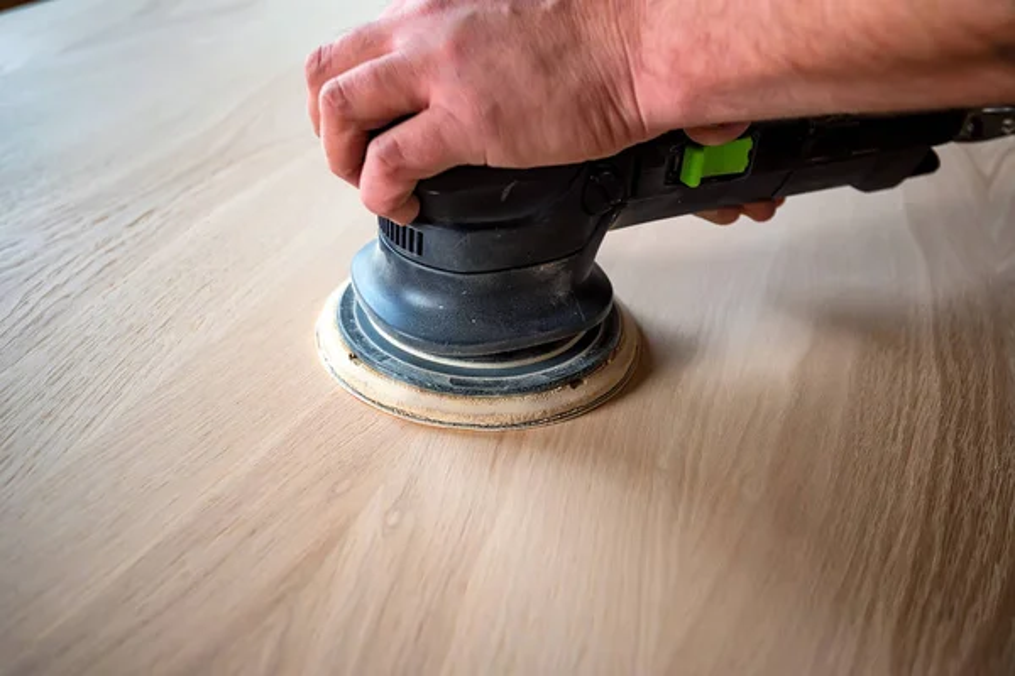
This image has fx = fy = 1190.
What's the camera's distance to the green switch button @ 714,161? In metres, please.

about 0.560 metres

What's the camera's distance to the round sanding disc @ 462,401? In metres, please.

about 0.554 metres

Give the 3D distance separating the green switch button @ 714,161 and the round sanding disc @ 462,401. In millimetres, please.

about 164 millimetres

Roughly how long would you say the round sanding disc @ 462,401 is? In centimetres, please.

about 14.0 centimetres

